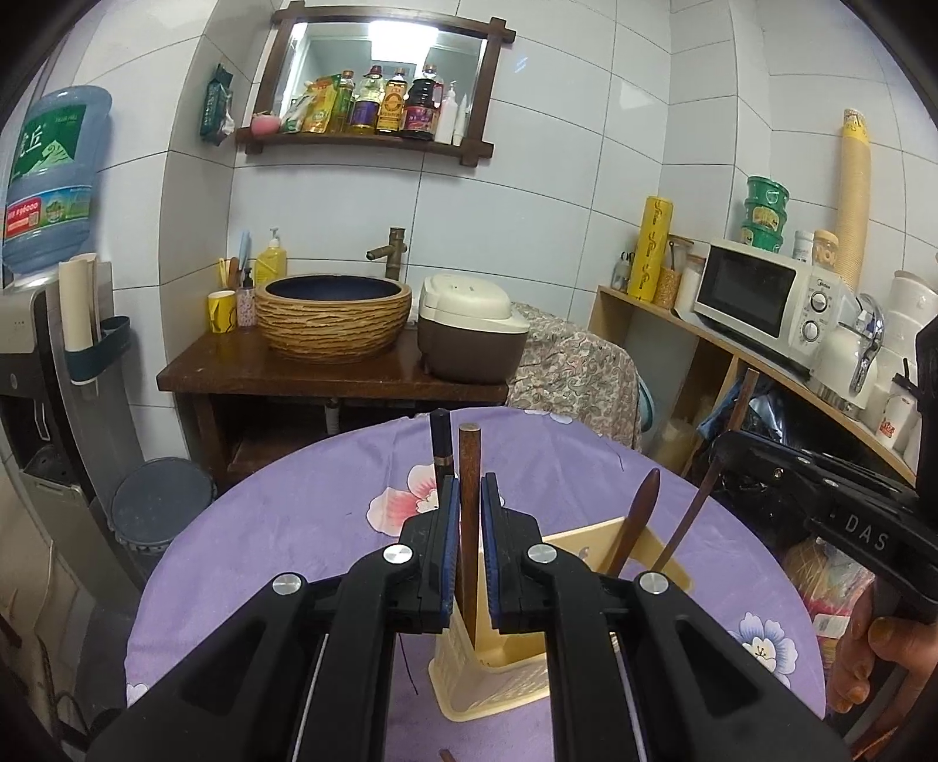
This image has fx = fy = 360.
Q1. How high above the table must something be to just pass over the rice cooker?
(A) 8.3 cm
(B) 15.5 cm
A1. B

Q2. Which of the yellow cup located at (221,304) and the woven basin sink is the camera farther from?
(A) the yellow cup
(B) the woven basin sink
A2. A

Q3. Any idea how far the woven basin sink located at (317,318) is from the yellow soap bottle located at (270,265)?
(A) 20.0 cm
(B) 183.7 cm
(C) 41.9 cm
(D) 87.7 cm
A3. C

